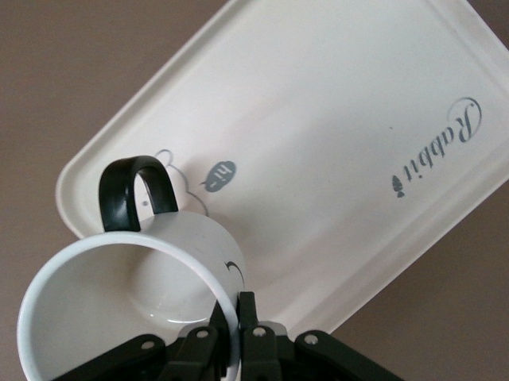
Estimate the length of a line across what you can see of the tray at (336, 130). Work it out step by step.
True span: about 22.7 cm
Edge pixels: (196, 35), (404, 269)
Apparent span = sqrt((404 - 196)^2 + (269 - 35)^2) = 313 px
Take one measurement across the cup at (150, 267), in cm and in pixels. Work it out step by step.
True span: about 9.3 cm
Edge pixels: (40, 269), (244, 266)
Apparent span = sqrt((244 - 40)^2 + (269 - 266)^2) = 204 px
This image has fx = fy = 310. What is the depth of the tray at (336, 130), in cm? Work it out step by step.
Distance from the camera = focal length * true span / apparent span = 310 * 22.7 / 313 = 22.5 cm
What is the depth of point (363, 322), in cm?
23.7
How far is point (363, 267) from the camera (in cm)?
23.2
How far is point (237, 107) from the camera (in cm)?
22.2
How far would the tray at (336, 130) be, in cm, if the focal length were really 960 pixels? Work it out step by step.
Distance from the camera = focal length * true span / apparent span = 960 * 22.7 / 313 = 69.6 cm
